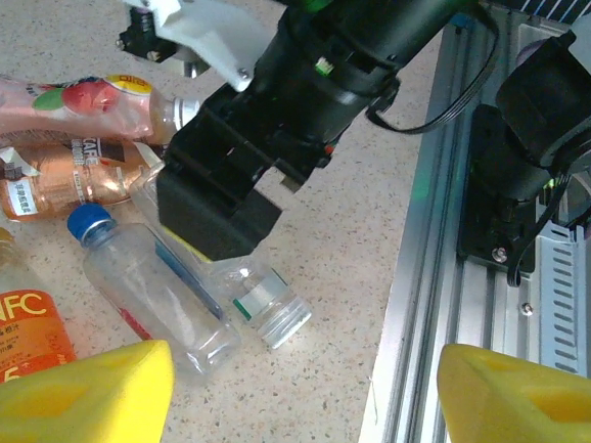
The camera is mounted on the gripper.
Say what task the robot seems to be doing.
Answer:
The robot seems to be picking up or sorting drink bottles on a speckled tabletop.
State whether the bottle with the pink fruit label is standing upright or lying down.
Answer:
It is lying down on its side.
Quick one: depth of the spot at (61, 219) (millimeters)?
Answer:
341 millimeters
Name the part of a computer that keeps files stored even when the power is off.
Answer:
The storage drive, such as an SSD
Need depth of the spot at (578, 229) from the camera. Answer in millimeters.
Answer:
390 millimeters
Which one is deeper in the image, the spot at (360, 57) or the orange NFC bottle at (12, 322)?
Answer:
the orange NFC bottle at (12, 322)
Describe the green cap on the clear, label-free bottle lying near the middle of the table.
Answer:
The cap on that clear bottle is blue, not green.
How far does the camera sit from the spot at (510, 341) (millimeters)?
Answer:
330 millimeters
